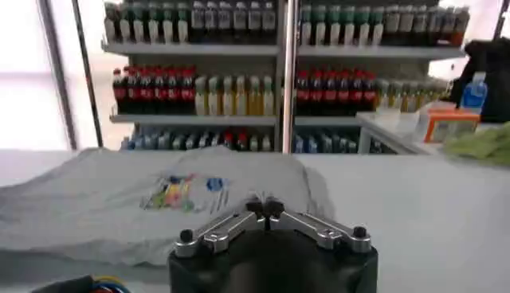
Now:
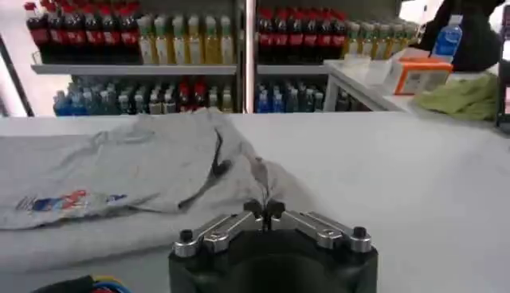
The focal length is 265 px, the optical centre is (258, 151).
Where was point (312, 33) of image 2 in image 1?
[345, 89]
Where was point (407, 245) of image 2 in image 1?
[433, 254]
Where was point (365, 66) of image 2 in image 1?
[395, 117]
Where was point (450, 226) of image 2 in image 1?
[474, 244]
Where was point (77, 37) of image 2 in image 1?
[147, 94]
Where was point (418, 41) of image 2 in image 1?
[447, 95]
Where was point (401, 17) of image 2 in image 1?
[429, 75]
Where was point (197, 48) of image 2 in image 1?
[242, 102]
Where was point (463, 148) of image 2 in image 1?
[491, 187]
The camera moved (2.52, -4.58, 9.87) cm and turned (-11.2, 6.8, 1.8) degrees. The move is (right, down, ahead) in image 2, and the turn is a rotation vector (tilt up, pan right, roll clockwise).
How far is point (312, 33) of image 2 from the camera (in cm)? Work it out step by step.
Match in image 1: (345, 89)
Lens distortion: small
With the camera's turn undone = (345, 89) rotated by (11.2, -6.8, -1.8) degrees = (313, 32)
Disparity in x = 313 - 312 = 1 px, too small to triangulate
Estimated depth ≈ 124.0 cm
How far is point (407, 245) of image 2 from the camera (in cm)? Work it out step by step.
Match in image 1: (433, 254)
Lens distortion: small
With the camera's turn undone = (433, 254) rotated by (11.2, -6.8, -1.8) degrees = (386, 189)
Disparity in y = 189 - 245 = -56 px
Pixels from centre = 189 - 151 = 38 px
Depth = (focal length * move down - pixels from centre * move ahead) / disparity = (265 * (-4.58) - 38 * 9.87) / (-56) = (-1213.7 - 375.06) / (-56) = -1588.76 / (-56) = 28.4 cm
